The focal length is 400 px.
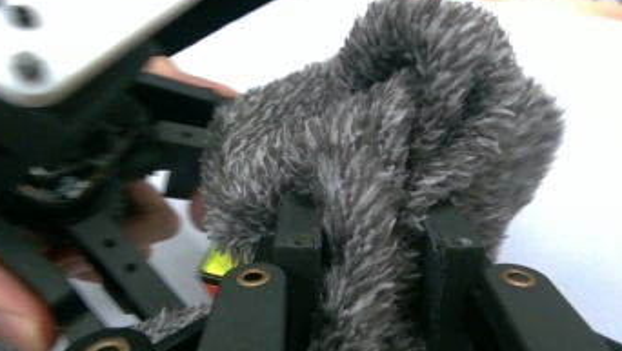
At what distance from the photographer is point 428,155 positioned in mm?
88

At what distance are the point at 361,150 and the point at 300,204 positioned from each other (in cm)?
1.8

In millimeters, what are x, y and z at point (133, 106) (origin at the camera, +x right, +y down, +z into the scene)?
(-61, -24, 139)

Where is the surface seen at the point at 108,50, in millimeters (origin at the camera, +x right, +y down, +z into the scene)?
(-43, -27, 86)

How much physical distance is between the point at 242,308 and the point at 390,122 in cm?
4.9

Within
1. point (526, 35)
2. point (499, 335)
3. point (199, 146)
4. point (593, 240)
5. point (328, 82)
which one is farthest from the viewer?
point (526, 35)

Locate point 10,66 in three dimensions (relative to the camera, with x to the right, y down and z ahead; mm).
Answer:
(-55, -20, 76)

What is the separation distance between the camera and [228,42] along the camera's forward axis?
0.497 metres

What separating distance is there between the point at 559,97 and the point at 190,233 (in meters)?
0.293

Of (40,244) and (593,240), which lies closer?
(40,244)

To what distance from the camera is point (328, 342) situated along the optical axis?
0.073 meters

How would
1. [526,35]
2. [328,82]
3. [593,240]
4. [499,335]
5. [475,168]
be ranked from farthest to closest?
[526,35] → [593,240] → [328,82] → [475,168] → [499,335]

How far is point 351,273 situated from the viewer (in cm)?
7.6

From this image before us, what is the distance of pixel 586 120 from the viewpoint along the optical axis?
0.888 feet

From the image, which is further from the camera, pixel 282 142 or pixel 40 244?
pixel 40 244

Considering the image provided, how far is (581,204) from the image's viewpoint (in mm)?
223

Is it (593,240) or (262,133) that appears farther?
(593,240)

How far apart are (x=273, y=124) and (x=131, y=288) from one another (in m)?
0.061

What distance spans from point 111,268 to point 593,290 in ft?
0.700

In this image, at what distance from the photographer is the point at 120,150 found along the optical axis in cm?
13.0

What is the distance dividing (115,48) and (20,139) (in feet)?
0.110

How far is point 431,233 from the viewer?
79mm

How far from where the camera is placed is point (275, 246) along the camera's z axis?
2.96 inches
